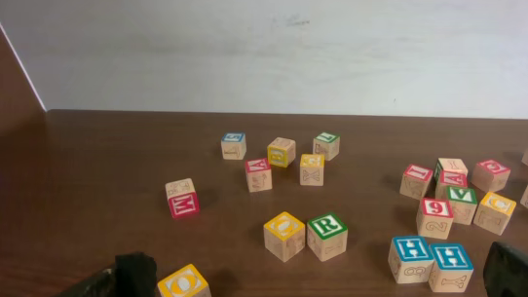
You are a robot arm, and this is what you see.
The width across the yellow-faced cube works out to 0.046 m.
